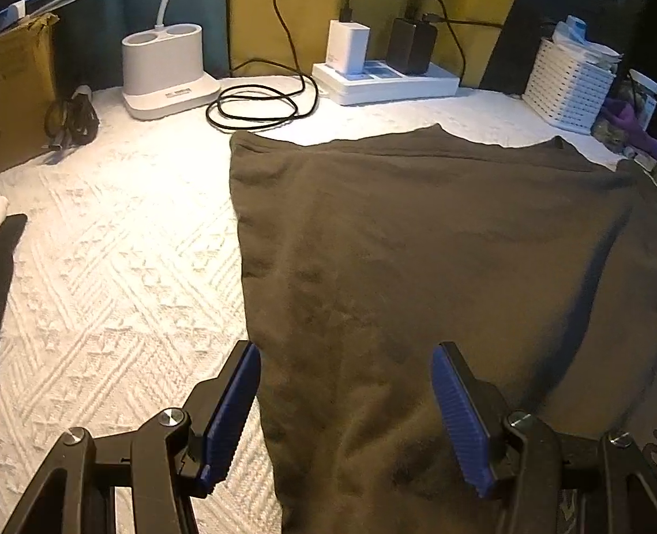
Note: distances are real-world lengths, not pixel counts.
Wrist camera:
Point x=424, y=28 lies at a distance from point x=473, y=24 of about 9.5 centimeters.
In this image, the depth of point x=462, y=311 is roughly 19.3 centimeters.
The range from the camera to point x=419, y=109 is 36.9 centimeters.
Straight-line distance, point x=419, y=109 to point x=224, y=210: 26.5 centimeters.
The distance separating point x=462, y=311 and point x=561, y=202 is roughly 18.5 centimeters.
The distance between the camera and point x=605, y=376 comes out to 16.8 centimeters.
